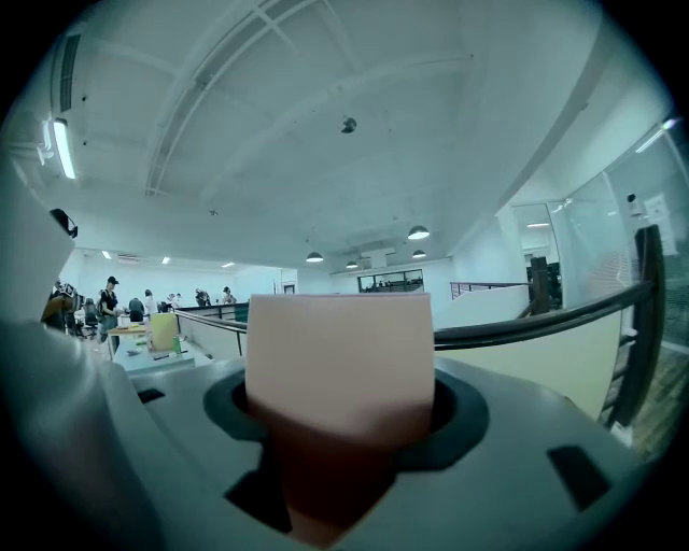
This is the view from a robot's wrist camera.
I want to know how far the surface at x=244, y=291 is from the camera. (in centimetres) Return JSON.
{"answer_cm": 546.7}

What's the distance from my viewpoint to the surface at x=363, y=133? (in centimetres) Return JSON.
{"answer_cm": 203.8}

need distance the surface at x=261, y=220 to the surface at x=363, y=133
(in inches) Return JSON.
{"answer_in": 135.1}

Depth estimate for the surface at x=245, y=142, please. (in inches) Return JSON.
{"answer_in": 73.9}

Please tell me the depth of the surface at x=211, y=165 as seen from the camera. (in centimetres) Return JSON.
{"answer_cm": 207.7}

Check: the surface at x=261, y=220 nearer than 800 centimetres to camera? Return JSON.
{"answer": true}

